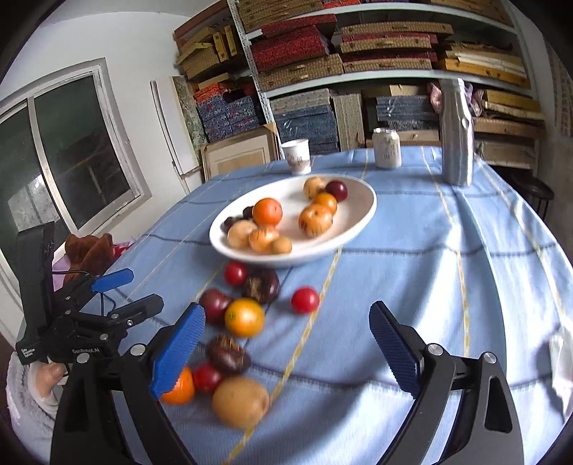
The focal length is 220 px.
[request] For this image, determine the depth of the spot at column 366, row 333.
[reply] 17.2 centimetres
[request] What's the distance to the spot at column 393, row 96 from the camera position?
[reply] 95.5 centimetres
[request] how far away is the spot at column 396, row 398 from the camera in this shot
[reply] 11.2 centimetres
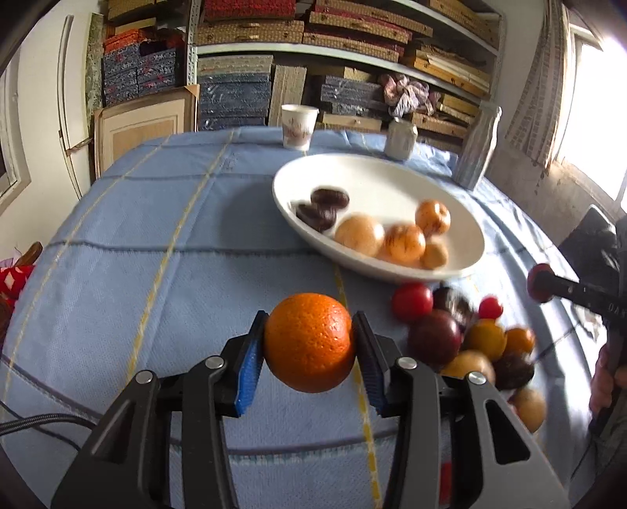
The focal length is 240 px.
[request] For this image, determine the depth of the spot at column 292, row 415.
[reply] 12.2 centimetres
[request] What's the distance to the spot at column 277, row 158 from the camera position?
[reply] 39.3 centimetres
[request] how far away is the spot at column 330, row 355 from the camera in this shot
[reply] 9.2 centimetres
